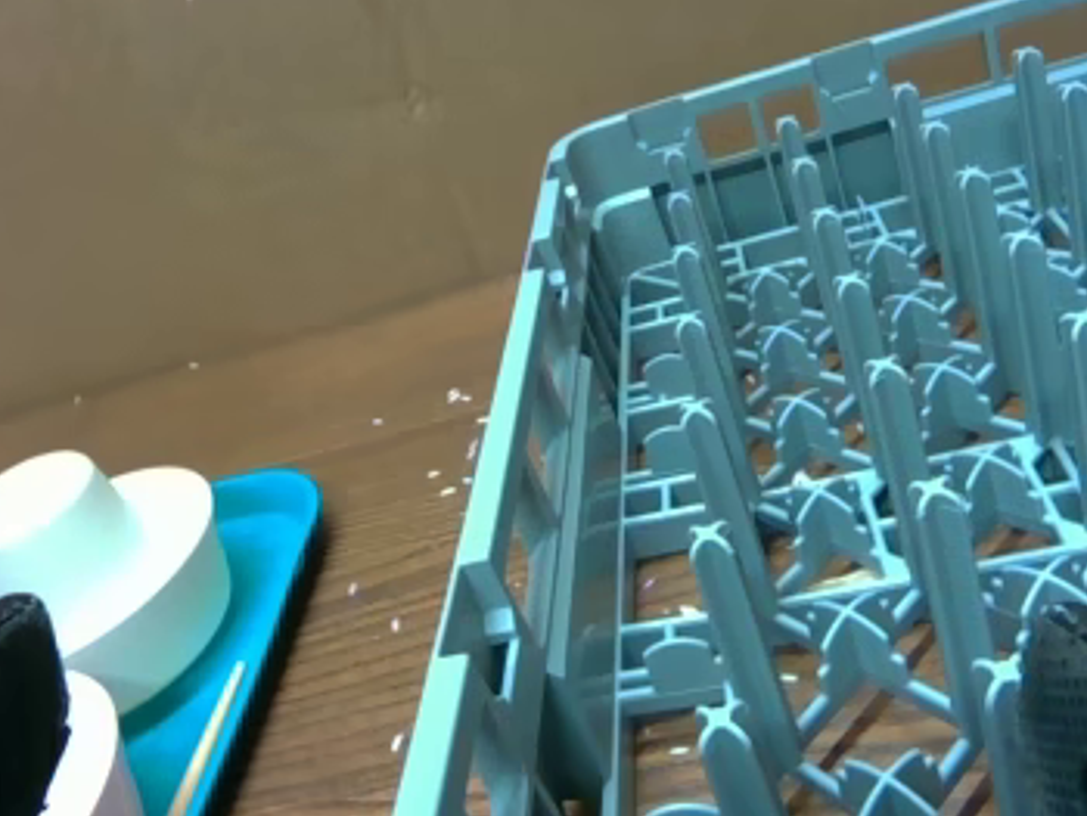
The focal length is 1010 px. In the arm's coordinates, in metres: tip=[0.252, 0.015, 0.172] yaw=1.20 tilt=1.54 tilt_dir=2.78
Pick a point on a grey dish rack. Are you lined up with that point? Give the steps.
Grey dish rack: at (955, 352)
Spot straight below the gripper: below the picture
Gap right in the picture ≈ 0.115 m
Gap up in the picture ≈ 0.284 m
Picture right, in the arm's axes = (cos(yaw), sin(yaw)) = (cos(1.20), sin(1.20)) = (0.362, 0.932)
Picture up, in the arm's axes = (-sin(yaw), cos(yaw)) = (-0.932, 0.362)
Move = gap right × picture right + gap up × picture up = 0.115 × (0.362, 0.932) + 0.284 × (-0.932, 0.362) = (-0.223, 0.210) m
Goal = tip + move = (0.252, 0.015) + (-0.223, 0.210) = (0.029, 0.225) m
Length of the move = √((-0.223)² + 0.210²) = 0.306 m
Lined up (within 0.02 m)? 0.306 ≥ 0.02, so no
